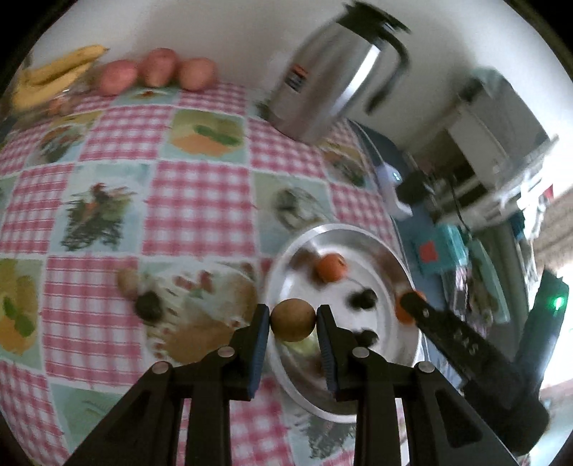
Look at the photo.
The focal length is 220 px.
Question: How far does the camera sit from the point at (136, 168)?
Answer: 0.198 m

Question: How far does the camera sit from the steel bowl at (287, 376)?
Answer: 0.165 m

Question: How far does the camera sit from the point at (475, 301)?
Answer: 0.445 m

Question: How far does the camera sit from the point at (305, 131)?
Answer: 0.324 m

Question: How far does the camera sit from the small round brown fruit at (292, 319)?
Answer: 0.114 m

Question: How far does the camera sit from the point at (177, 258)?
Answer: 0.192 m

